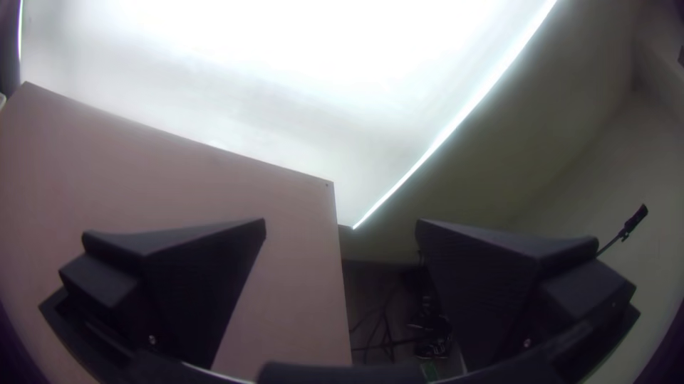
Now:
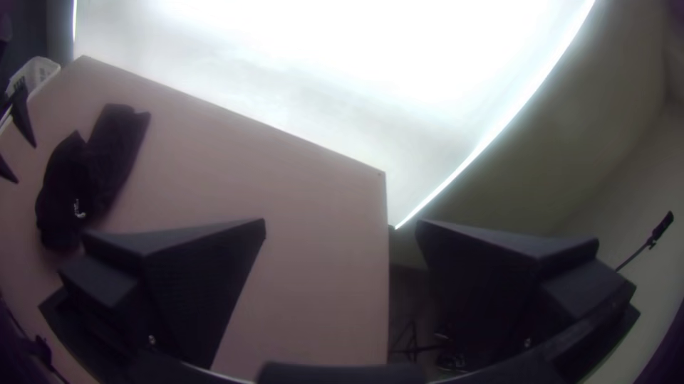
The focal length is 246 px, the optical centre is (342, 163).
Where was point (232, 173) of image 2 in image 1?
[174, 204]
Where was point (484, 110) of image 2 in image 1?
[438, 108]
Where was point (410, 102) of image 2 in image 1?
[357, 105]
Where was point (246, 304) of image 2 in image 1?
hidden
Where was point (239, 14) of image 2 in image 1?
[170, 24]
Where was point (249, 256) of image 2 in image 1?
on the gripper
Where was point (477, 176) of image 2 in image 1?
[432, 174]
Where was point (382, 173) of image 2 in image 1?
[330, 183]
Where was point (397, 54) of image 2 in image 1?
[340, 56]
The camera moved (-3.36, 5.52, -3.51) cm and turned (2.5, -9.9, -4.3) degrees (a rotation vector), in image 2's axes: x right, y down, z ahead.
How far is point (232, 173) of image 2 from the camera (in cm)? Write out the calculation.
In image 1: (174, 204)
Lens distortion: too large to triangulate
Depth: about 47.4 cm
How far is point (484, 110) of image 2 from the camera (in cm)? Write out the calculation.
In image 1: (438, 108)
Lens distortion: too large to triangulate
Depth: about 64.0 cm
